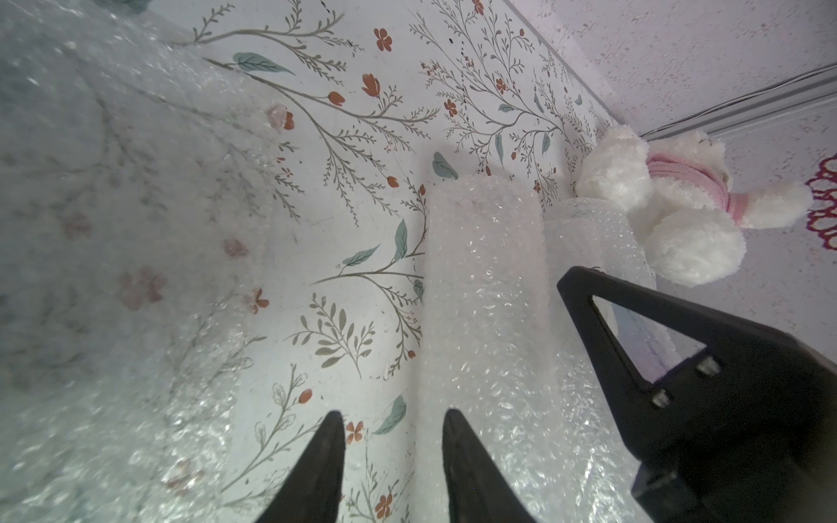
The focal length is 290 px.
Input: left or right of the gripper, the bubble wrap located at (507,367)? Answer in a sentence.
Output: The answer is right.
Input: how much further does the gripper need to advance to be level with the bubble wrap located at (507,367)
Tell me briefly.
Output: About 0.062 metres along the axis.
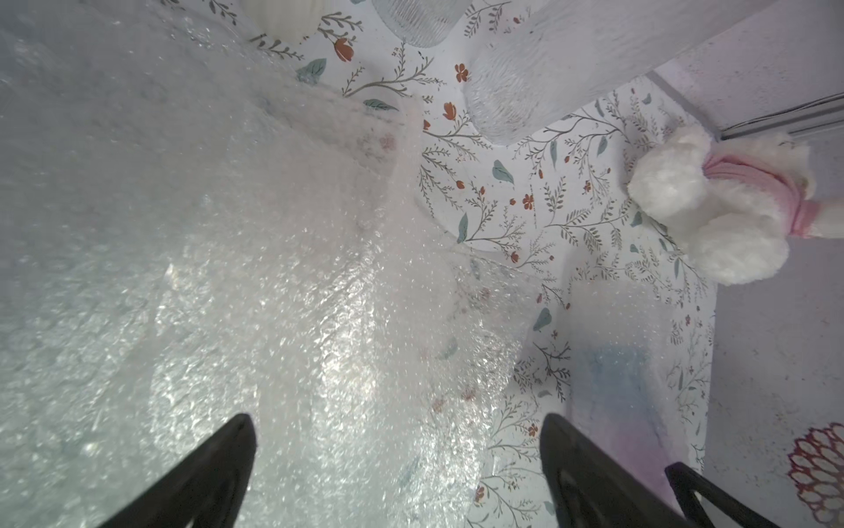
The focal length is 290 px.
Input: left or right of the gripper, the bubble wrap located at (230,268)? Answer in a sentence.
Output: The answer is left.
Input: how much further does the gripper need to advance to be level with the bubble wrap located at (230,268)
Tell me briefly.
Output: About 0.111 metres along the axis.
